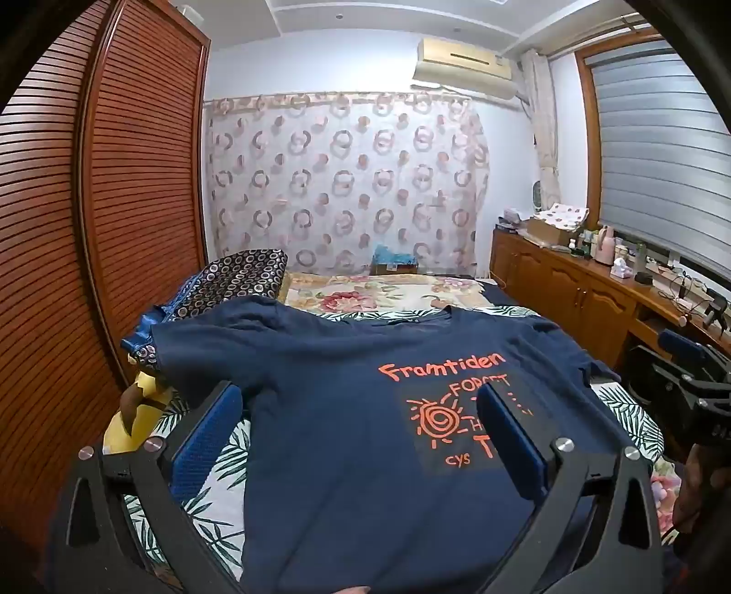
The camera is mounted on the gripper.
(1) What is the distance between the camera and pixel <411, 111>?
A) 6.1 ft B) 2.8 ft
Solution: A
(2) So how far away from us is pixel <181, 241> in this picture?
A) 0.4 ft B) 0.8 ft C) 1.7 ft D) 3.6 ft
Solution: D
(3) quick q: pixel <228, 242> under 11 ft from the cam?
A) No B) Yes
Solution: B
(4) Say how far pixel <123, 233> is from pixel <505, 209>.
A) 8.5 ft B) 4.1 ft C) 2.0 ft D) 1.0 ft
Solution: A
